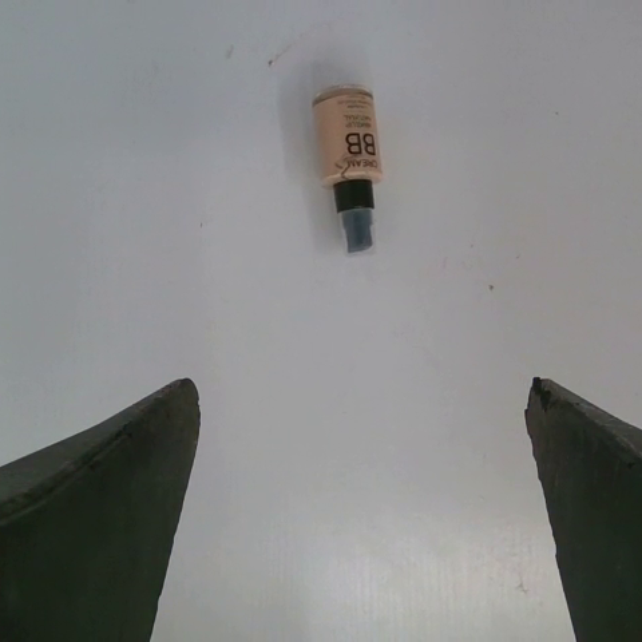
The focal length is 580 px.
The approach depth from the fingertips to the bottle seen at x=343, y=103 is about 22 centimetres.
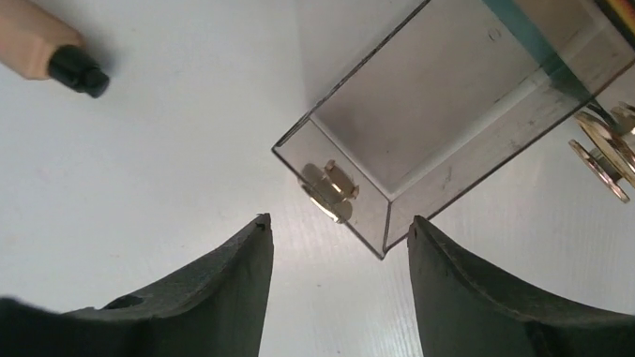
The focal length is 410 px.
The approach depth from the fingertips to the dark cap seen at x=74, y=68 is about 12 centimetres.
